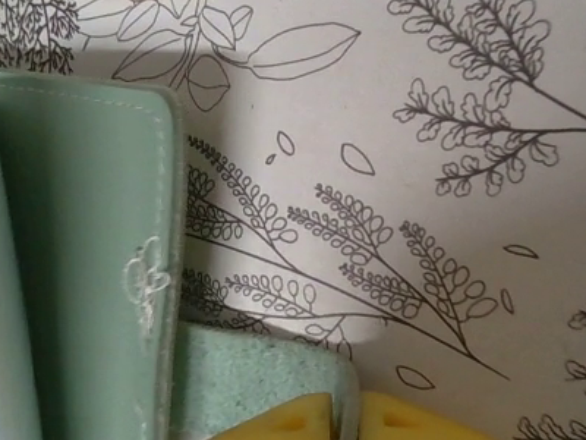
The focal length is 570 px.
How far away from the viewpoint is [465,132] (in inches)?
3.35

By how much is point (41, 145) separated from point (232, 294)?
0.042m

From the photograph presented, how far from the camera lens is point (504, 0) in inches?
3.16

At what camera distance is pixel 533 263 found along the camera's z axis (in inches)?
3.27

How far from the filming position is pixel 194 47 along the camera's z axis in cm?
10.4

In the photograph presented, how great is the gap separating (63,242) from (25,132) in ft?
0.067

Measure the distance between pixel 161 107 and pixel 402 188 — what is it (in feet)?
0.132

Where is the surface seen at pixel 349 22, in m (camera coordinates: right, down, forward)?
(0.009, -0.032, 0.091)

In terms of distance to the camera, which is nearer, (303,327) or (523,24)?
(523,24)

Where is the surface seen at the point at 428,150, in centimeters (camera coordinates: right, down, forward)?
(2.1, -1.1, 8.8)

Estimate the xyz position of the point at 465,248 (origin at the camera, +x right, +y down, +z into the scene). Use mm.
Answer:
(27, 4, 87)

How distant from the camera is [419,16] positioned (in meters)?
0.086

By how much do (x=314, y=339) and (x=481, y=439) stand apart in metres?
0.035

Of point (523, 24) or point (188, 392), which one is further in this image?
point (188, 392)

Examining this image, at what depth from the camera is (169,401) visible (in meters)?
0.107

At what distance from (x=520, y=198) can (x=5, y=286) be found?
0.086m

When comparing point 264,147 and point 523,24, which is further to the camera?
point 264,147

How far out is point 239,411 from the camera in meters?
0.106

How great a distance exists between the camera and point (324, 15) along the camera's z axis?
0.093 m

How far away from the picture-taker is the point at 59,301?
10.9 cm
